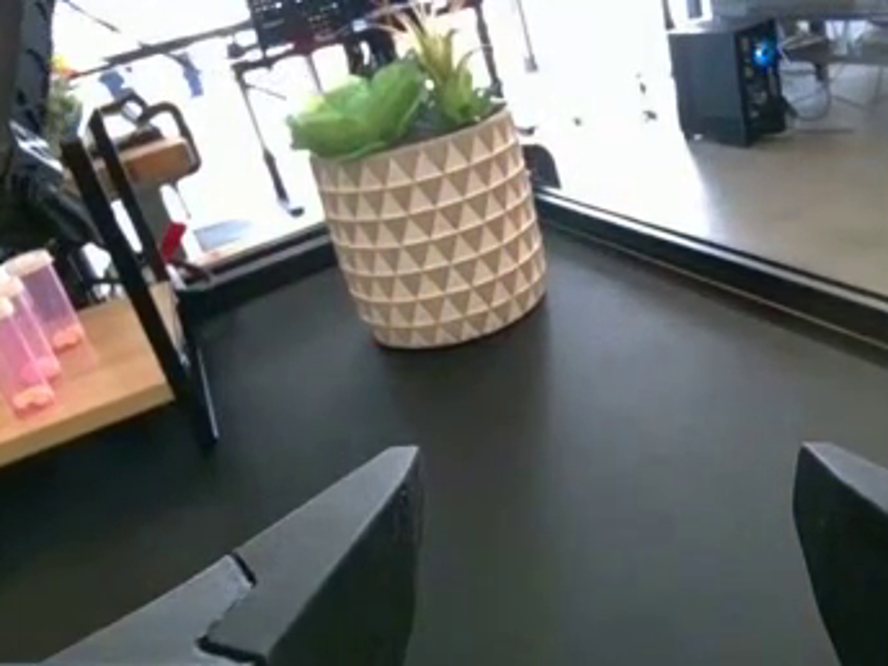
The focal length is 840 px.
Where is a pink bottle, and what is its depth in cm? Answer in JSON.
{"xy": [29, 267], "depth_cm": 50.7}
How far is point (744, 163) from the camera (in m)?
3.201
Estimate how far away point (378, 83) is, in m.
0.492
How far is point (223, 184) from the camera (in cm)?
335.6
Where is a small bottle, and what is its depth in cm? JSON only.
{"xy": [14, 370], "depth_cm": 46.0}
